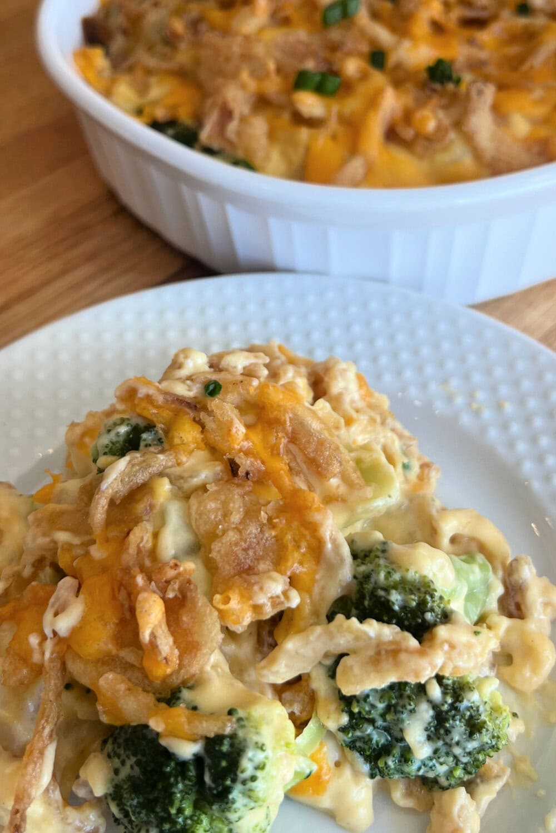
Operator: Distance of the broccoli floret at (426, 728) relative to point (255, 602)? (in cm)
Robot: The distance is about 5.3 cm.
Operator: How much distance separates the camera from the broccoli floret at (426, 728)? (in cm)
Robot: 29.1 cm from the camera.
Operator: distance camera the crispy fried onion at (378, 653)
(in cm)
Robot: Roughly 28.0 cm from the viewpoint.
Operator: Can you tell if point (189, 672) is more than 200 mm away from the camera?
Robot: yes
